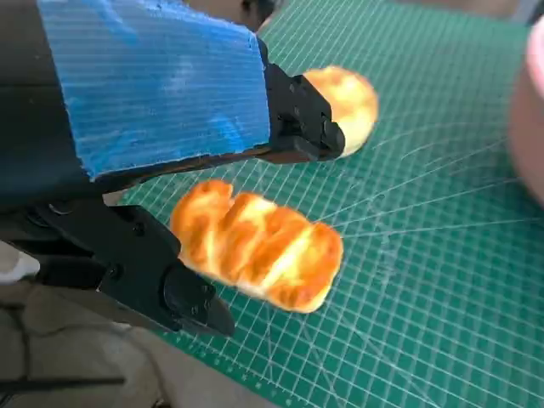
I need to know: is the surface at (x=306, y=173) nearer the camera than the ridged bread roll @ (x=259, y=245) is? (Y/N)
Answer: N
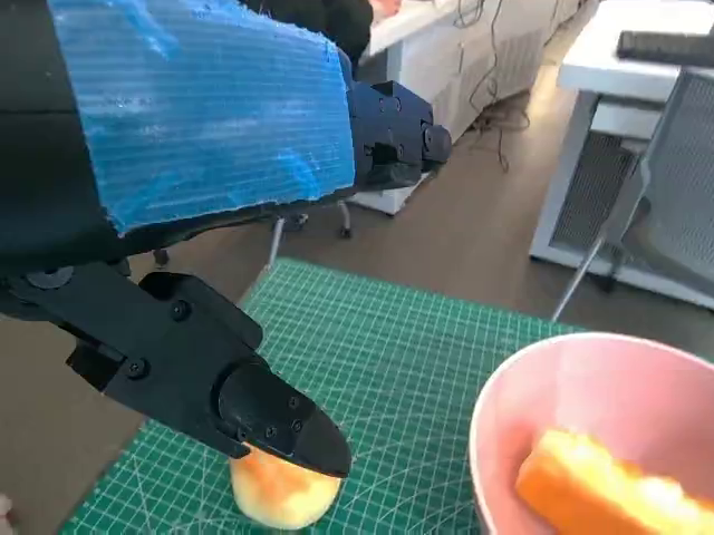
I need to know: is the surface at (x=518, y=343) nearer the camera than the bowl @ (x=581, y=375) is? (Y/N)
Answer: N
